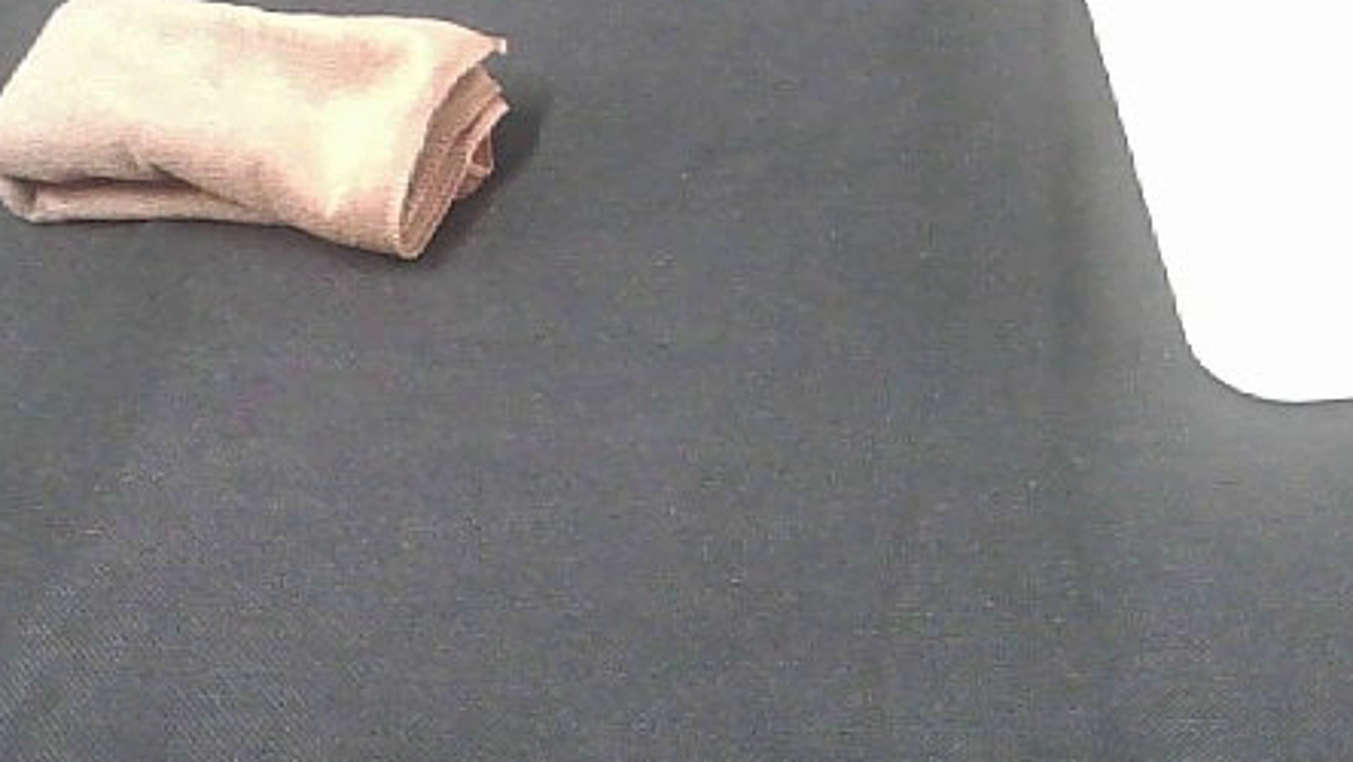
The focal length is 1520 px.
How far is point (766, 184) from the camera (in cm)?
54.3
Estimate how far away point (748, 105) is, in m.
0.571
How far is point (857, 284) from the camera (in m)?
0.510
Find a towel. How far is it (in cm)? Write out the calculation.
Position in the image: (236, 117)
Edges: (1, 91), (492, 140)
Apparent size = sqrt((492 - 1)^2 + (140 - 91)^2) = 493 px
True size ≈ 16.8 cm
Distance from the camera = focal length * true size / apparent size = 1520 * 16.8 / 493 = 51.8 cm
